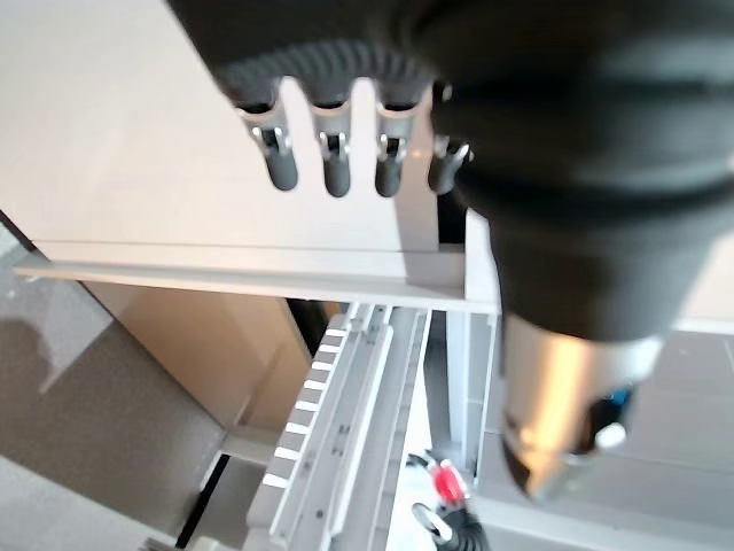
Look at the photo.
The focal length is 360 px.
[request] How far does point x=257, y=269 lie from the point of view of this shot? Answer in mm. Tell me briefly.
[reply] Its depth is about 474mm.
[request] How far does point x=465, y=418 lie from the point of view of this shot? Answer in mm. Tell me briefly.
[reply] Its depth is about 797mm.
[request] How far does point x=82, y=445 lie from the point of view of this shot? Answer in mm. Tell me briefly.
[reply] Its depth is about 874mm.
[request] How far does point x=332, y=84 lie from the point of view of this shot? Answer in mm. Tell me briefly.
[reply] Its depth is about 80mm.
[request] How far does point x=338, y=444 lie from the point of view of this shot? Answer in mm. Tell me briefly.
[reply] Its depth is about 372mm.
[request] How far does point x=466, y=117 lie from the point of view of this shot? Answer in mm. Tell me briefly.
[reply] Its depth is about 58mm.
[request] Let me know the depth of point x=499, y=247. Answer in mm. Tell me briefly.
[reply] Somewhere near 67mm.
